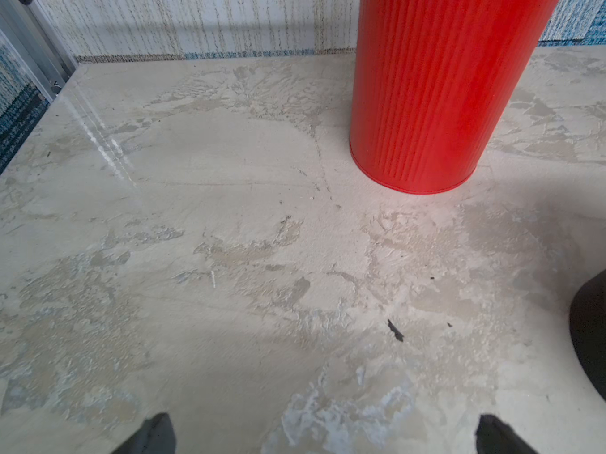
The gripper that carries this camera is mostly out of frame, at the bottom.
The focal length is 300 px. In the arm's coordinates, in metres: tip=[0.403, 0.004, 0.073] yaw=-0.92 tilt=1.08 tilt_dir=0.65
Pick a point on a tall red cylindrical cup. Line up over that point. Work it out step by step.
Tall red cylindrical cup: pixel (442, 53)
Going straight down, the gripper lands at: (329, 448)
Gap right in the image ≈ 0.059 m
Gap up in the image ≈ 0.154 m
Image right, in the arm's axes = (cos(yaw), sin(yaw)) = (cos(-0.92), sin(-0.92)) = (0.606, -0.796)
Image up, in the arm's axes = (-sin(yaw), cos(yaw)) = (0.796, 0.606)
Move = gap right × image right + gap up × image up = 0.059 × (0.606, -0.796) + 0.154 × (0.796, 0.606) = (0.158, 0.046) m
Goal = tip + move = (0.403, 0.004) + (0.158, 0.046) = (0.561, 0.050) m
Distance to move = √(0.158² + 0.046²) = 0.165 m
Lined up before moving (within 0.02 m)? 0.165 ≥ 0.02, so no
